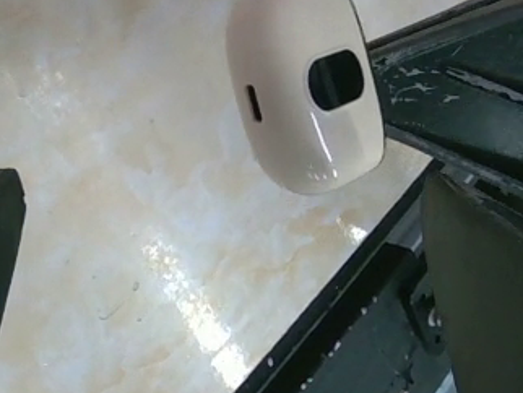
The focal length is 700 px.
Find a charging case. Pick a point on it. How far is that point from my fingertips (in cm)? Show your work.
Where the fingertips would meet: at (216, 193), depth: about 14.9 cm
Charging case: at (298, 46), depth: about 16.6 cm
Forward = object depth - fingertip depth = 16.6 - 14.9 = 1.7 cm
Right of the fingertips: about 1.9 cm
Down from the fingertips: about -3.3 cm
Distance = sqrt(forward^2 + right^2 + down^2) = sqrt(1.7^2 + 1.9^2 + (-3.3)^2) = 4.2 cm
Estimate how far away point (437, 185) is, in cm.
13.9
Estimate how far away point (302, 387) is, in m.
0.376
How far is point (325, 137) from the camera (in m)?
0.169
